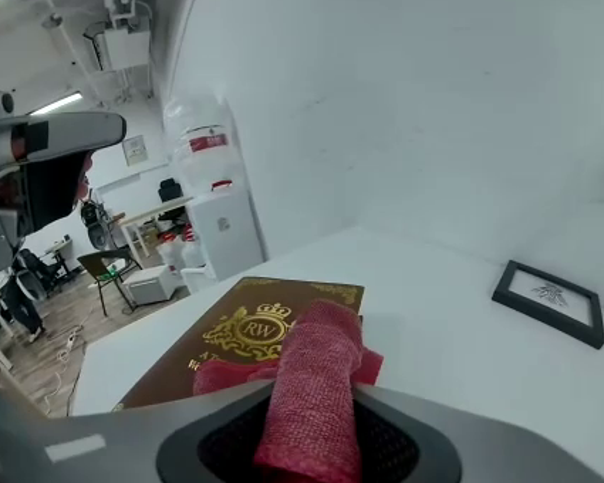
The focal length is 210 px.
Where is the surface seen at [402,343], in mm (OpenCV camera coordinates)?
(99, 98, 180)

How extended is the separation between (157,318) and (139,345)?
58 millimetres

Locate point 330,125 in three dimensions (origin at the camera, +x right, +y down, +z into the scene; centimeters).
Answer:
(6.5, -27.9, 49.0)

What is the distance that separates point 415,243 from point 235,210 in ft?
2.78

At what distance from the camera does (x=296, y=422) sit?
0.06 metres

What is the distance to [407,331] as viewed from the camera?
19.3cm

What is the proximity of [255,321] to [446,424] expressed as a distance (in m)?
0.16

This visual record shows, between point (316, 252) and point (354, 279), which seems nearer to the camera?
point (354, 279)

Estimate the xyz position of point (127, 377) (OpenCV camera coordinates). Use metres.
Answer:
(-0.207, 0.147, 0.178)

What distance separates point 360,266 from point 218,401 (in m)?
0.29

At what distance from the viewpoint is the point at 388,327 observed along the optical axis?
0.667ft

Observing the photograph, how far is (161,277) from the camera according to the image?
1.72 metres

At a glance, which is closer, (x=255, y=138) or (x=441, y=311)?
(x=441, y=311)

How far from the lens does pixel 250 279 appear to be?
0.26m

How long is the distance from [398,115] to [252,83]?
62.1cm

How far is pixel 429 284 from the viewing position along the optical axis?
0.26 meters

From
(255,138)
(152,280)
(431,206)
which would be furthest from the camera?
(152,280)

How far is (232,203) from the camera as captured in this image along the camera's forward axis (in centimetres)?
100.3

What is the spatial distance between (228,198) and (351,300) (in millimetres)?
928

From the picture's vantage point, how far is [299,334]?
9.3 cm

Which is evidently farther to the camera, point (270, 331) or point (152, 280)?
point (152, 280)

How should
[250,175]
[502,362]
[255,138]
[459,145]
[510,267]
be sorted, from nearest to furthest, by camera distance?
[502,362]
[510,267]
[459,145]
[255,138]
[250,175]

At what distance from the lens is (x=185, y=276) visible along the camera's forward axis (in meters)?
1.40
